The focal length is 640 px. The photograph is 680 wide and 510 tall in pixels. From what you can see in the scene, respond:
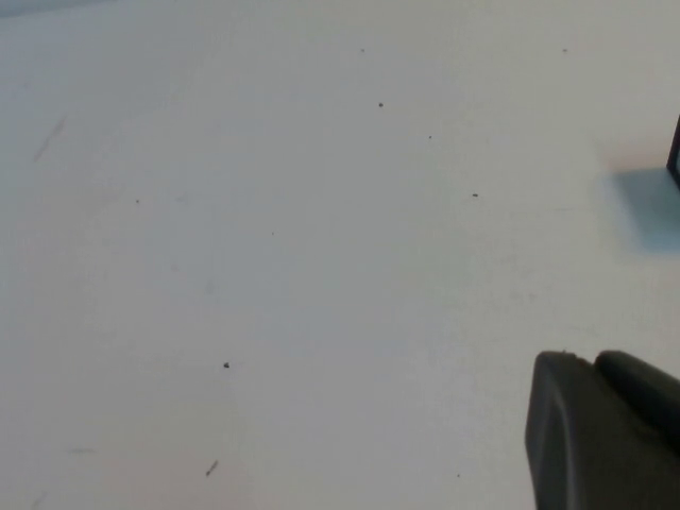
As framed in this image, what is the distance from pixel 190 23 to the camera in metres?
0.545

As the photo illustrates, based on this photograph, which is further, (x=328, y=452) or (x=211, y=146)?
(x=211, y=146)

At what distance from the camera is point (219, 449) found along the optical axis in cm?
25.2

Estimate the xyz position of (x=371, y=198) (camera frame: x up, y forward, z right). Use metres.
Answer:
(0.040, 0.358, 0.019)

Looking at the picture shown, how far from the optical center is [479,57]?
0.464m

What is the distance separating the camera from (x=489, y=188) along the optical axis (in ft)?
1.166

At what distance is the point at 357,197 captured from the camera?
36.0 centimetres

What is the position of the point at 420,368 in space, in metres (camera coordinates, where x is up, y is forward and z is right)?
(-0.042, 0.271, 0.035)

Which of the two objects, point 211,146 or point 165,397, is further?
point 211,146

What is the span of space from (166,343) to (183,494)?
2.97 inches

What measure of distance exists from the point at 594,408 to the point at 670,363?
0.651ft

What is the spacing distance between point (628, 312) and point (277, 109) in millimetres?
259

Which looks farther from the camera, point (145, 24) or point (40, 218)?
point (145, 24)

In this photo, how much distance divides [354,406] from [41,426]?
128mm

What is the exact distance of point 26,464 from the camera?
25.5cm

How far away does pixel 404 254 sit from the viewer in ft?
1.060

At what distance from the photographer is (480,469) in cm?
23.6
